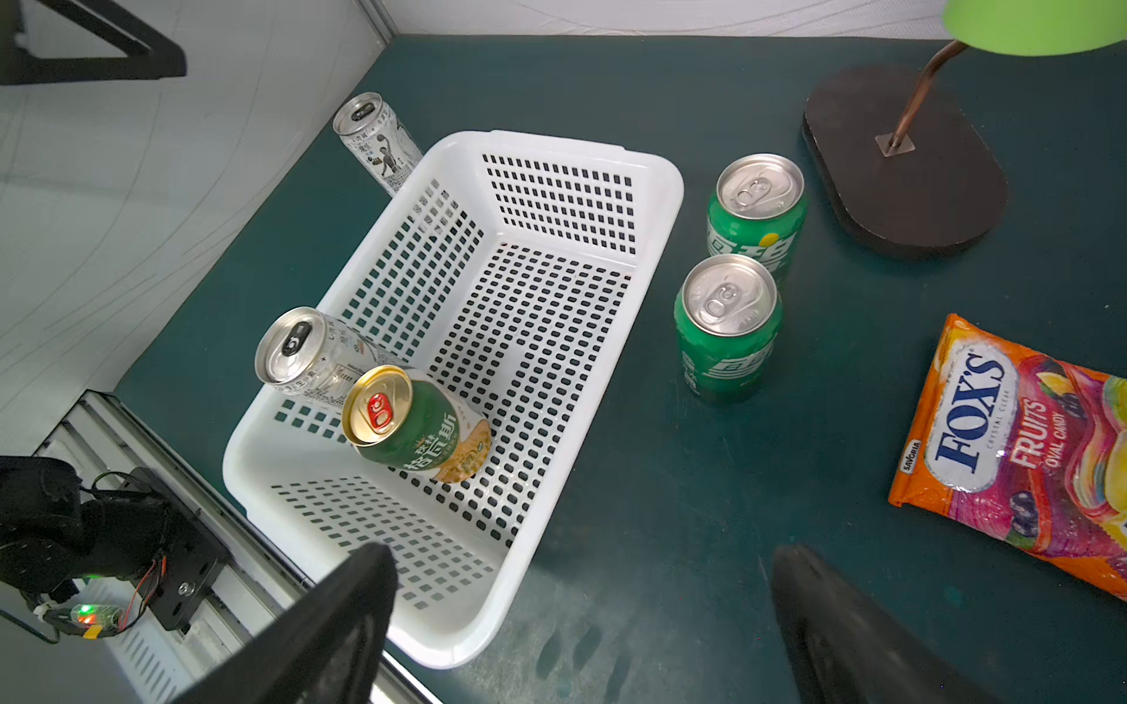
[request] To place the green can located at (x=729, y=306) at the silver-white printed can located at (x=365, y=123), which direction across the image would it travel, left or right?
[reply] left
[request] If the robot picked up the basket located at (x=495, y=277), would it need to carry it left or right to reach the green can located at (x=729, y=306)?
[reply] right
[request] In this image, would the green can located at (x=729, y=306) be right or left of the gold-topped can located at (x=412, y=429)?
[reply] right
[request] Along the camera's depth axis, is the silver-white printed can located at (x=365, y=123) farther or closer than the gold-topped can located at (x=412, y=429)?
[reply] farther
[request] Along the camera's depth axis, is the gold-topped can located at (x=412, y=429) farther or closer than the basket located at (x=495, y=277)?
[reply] closer
